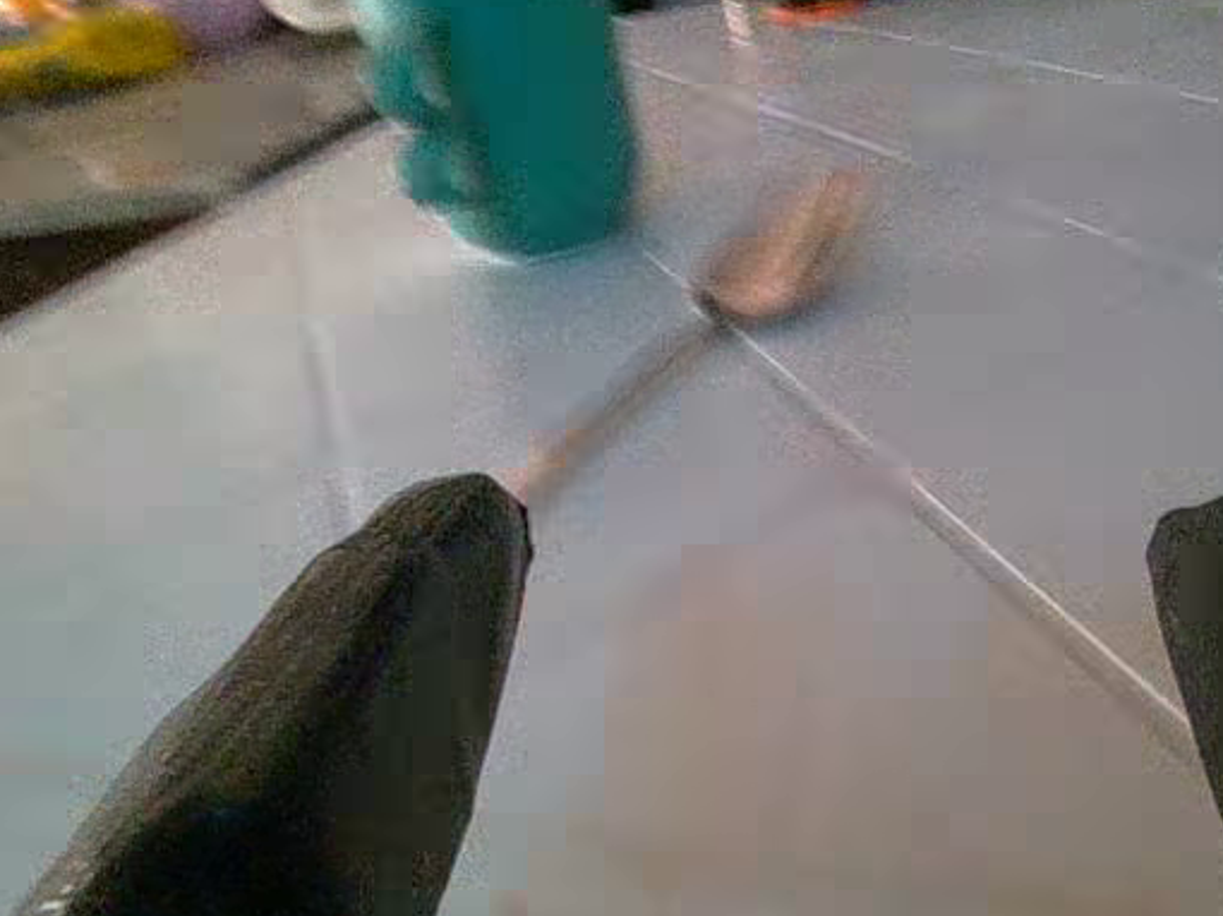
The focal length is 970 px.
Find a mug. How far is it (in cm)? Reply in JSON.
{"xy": [507, 87], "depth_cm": 29.2}
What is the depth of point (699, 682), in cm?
16.2
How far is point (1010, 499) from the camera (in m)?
0.188
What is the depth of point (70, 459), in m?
0.281
